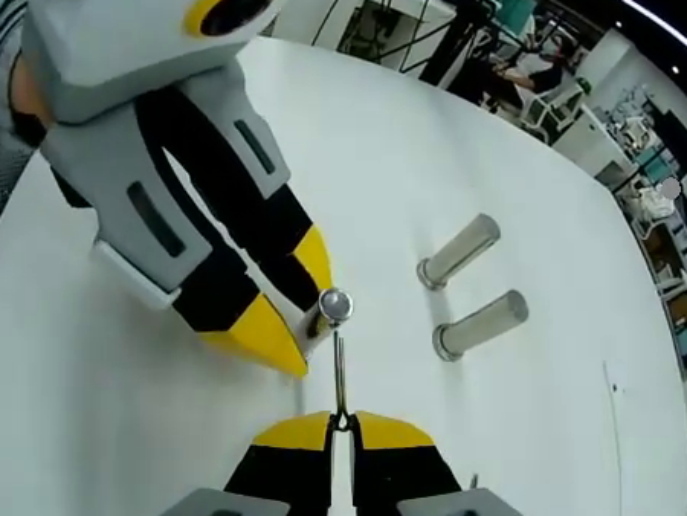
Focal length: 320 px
How far apart are the spot at pixel (109, 264) and the spot at pixel (99, 455) in real space, point to point? Answer: The distance separating the spot at pixel (109, 264) and the spot at pixel (99, 455) is roughly 0.101 m.
Does the spot at pixel (406, 261) appear deeper in the image than the spot at pixel (417, 382)? (Y/N) Answer: Y
What's the depth of the spot at pixel (177, 498) in this frame? Answer: In camera coordinates, the spot at pixel (177, 498) has a depth of 0.102 m.
Depth estimate for the spot at pixel (361, 312), please. Answer: From the lens, the spot at pixel (361, 312) is about 0.191 m away.
